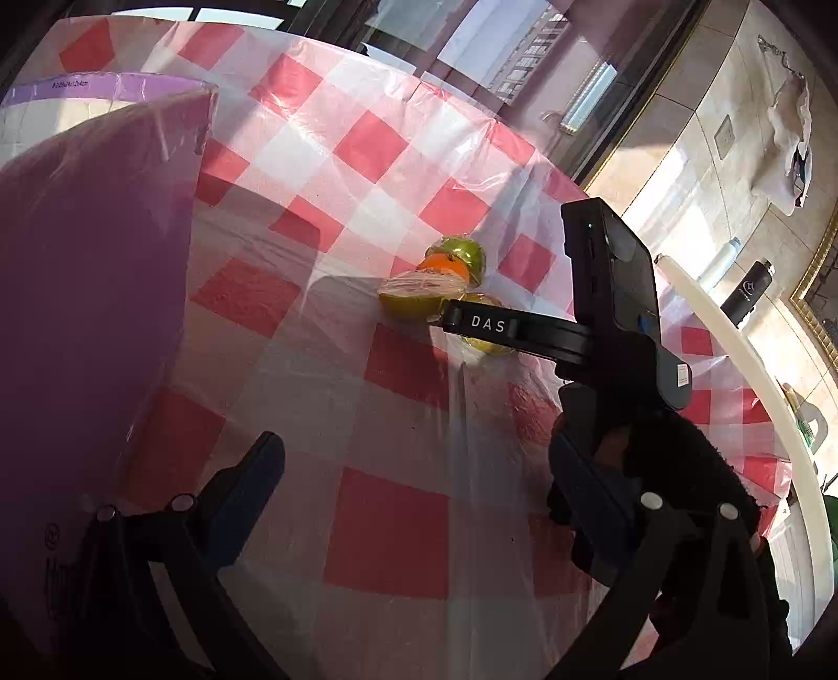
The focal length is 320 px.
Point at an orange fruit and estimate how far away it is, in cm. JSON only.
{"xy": [449, 263], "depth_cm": 26.7}
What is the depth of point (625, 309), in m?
0.14
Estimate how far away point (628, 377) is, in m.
0.12
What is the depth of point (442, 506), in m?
0.15
